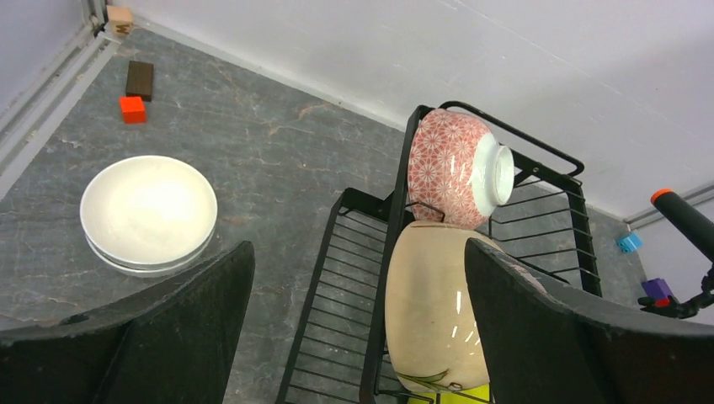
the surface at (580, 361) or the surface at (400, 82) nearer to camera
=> surface at (580, 361)
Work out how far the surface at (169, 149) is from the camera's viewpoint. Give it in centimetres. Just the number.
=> 48.5
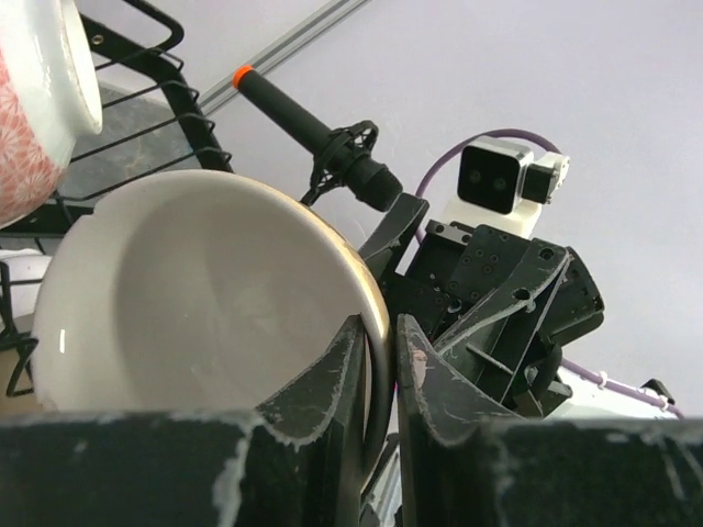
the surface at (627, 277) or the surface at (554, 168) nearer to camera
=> surface at (554, 168)
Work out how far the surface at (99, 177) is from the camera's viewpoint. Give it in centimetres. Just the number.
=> 59.2
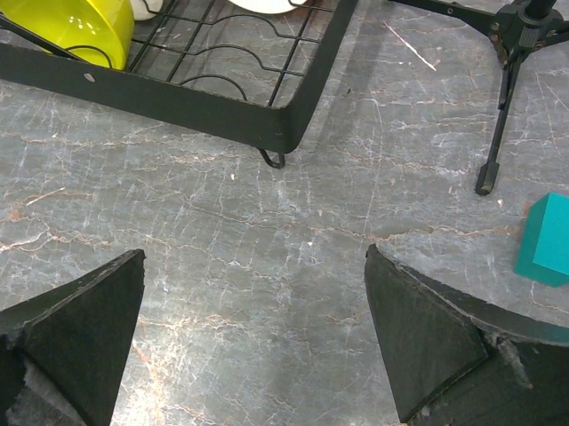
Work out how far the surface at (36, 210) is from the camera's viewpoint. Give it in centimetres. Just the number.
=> 29.5
